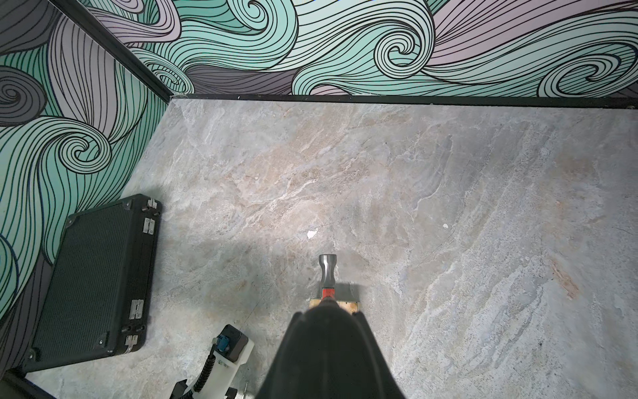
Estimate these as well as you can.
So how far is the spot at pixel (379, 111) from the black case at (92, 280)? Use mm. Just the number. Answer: 690
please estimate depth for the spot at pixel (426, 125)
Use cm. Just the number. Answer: 47.9
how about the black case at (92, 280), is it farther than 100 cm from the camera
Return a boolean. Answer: false
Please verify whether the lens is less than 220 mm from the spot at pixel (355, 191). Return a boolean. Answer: false
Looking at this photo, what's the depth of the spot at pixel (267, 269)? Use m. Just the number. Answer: 0.441
